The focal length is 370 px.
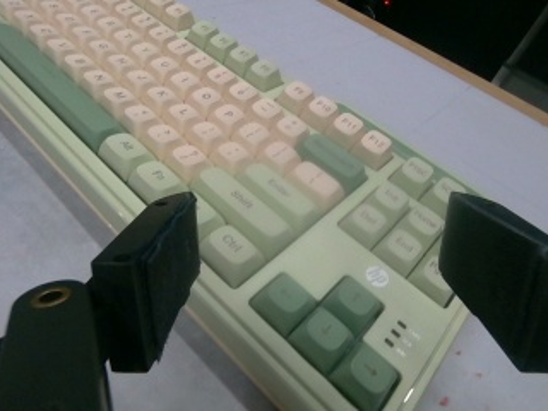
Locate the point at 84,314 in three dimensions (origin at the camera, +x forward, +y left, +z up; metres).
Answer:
(0.063, 0.031, -0.018)

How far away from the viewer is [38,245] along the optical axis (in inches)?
6.36

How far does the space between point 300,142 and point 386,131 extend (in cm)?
6.2

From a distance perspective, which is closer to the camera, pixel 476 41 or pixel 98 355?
pixel 98 355

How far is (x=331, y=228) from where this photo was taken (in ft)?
0.55

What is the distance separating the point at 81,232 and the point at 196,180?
57mm

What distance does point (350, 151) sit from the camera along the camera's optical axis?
0.675 feet

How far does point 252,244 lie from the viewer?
15.4 centimetres

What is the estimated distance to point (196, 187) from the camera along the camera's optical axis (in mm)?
168

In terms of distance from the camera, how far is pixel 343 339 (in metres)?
0.13

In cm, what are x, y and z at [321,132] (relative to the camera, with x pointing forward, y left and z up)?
(21.2, -2.7, 4.2)

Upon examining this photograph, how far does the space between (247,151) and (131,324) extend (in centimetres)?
13.3

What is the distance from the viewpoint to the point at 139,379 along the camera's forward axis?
13.4 cm

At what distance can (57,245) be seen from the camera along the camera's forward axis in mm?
163

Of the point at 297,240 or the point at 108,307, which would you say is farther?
the point at 297,240

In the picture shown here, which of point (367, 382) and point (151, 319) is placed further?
point (367, 382)

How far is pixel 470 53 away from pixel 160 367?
1.74 meters

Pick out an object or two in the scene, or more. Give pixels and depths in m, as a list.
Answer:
- keyboard (211,129): 0.191 m
